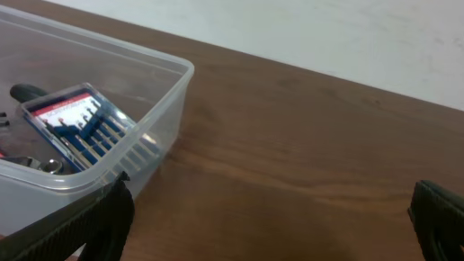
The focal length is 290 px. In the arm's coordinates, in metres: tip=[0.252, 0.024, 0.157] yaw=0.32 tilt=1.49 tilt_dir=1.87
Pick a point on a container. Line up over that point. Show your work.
Container: pixel (42, 53)
Going straight down, the gripper lands: below the image
Error right in the image ~ -0.250 m
Error up in the image ~ 0.249 m
Image right, in the arm's axes = (cos(yaw), sin(yaw)) = (cos(0.32), sin(0.32)) = (0.949, 0.315)
Image up, in the arm's axes = (-sin(yaw), cos(yaw)) = (-0.315, 0.949)
Move = error right * image right + error up * image up = -0.250 * (0.949, 0.315) + 0.249 * (-0.315, 0.949) = (-0.316, 0.158) m
Goal = tip + move = (0.252, 0.024) + (-0.316, 0.158) = (-0.064, 0.182) m
Length of the move = sqrt((-0.316)**2 + 0.158**2) = 0.353 m
Lined up before moving (within 0.02 m)? 0.353 >= 0.02, so no
